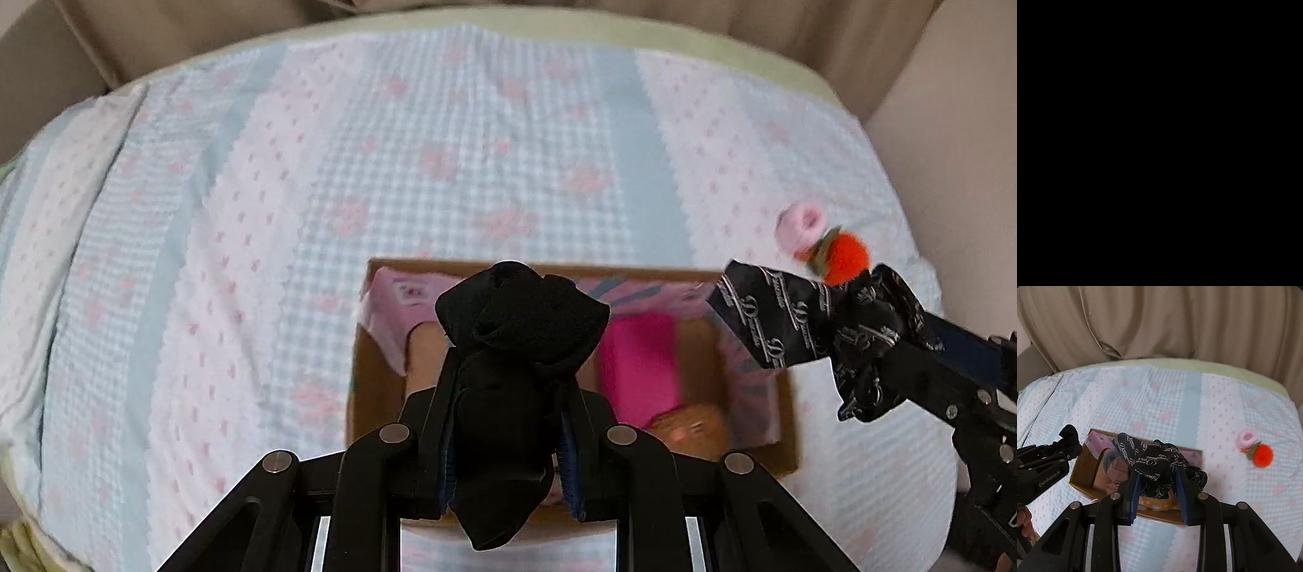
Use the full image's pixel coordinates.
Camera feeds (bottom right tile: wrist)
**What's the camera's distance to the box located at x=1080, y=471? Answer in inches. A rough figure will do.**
12 inches.

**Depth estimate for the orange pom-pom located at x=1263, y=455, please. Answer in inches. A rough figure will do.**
12 inches.

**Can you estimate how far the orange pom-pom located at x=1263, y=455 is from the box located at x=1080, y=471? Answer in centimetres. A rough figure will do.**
52 centimetres.

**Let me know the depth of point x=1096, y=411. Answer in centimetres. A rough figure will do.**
52 centimetres.

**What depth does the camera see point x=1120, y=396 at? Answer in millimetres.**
547 millimetres.

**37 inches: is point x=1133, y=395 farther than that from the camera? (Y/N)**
N.

